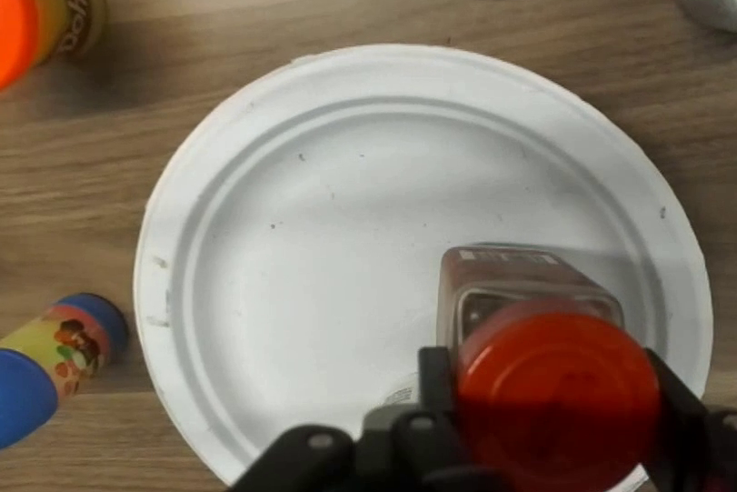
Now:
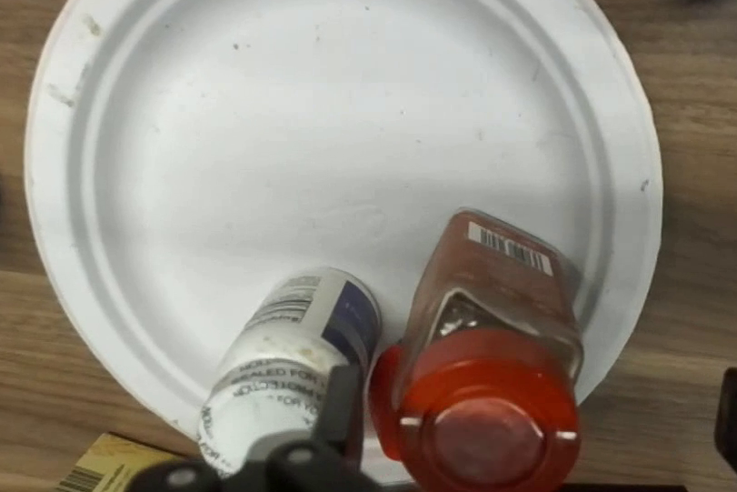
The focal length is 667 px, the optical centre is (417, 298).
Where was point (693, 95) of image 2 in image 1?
out of view
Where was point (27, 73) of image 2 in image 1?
[136, 224]
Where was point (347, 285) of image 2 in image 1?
hidden
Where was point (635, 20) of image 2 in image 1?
[679, 70]
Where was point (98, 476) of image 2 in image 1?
out of view
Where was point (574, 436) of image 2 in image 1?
moved
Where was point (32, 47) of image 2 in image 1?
[136, 202]
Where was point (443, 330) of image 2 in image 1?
moved
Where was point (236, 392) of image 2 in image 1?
out of view
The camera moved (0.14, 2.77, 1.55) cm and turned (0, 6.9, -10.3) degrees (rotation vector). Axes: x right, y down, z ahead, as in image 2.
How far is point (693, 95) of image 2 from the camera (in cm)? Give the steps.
Same point in image 1: out of view, so can't triangulate
Depth ≈ 22.0 cm
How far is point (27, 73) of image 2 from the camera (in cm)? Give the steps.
Same point in image 1: (136, 224)
Lens distortion: small
Without the rotation = (136, 224) rotated by (0, -6.9, 10.3) degrees = (56, 160)
Disparity in y = 160 − 73 = 87 px
Pixels from centre = 160 − 298 = -138 px
Depth = (focal length × move down − pixels from centre × move ahead) ÷ disparity = (667 × 2.77 − (-138) × 1.55) ÷ 87 = (1847.59 − (-213.9)) ÷ 87 = 2061.49 ÷ 87 = 23.7 cm
